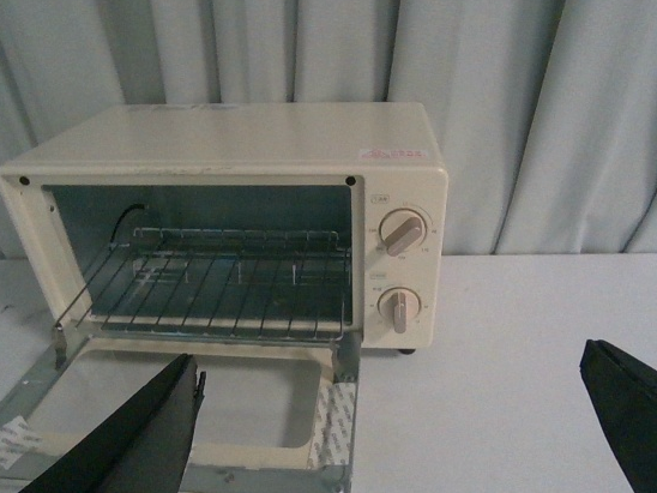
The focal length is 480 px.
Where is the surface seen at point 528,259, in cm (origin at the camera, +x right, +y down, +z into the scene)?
(25.8, 1.7, 61.4)

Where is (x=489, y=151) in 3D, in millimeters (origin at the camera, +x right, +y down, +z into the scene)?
(188, -110, 554)

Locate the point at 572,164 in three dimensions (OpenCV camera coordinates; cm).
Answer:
(28.2, -9.4, 54.8)

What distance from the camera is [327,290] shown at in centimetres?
49.4

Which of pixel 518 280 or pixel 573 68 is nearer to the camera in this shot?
pixel 573 68

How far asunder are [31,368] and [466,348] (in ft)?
1.404

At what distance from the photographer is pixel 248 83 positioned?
1.688 ft

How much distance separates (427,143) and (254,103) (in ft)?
0.727

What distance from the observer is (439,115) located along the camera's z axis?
0.525 metres

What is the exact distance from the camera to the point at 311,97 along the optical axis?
52.1 cm

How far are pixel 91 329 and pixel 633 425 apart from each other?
467 millimetres

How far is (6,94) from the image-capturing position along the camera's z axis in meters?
0.531

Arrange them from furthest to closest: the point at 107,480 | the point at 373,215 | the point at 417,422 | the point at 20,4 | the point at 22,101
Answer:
the point at 22,101
the point at 20,4
the point at 417,422
the point at 373,215
the point at 107,480

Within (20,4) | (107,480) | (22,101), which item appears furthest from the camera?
(22,101)

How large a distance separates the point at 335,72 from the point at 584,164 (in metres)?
0.305

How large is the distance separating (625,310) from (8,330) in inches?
26.71

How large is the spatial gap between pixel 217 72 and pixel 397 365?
0.364 m

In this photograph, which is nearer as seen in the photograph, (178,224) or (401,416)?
(401,416)

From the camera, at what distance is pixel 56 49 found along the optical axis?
0.501 meters

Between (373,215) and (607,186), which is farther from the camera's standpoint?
(607,186)

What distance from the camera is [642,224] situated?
23.47 inches

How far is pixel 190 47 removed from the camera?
0.505 m

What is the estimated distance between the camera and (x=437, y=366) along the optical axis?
1.492 feet
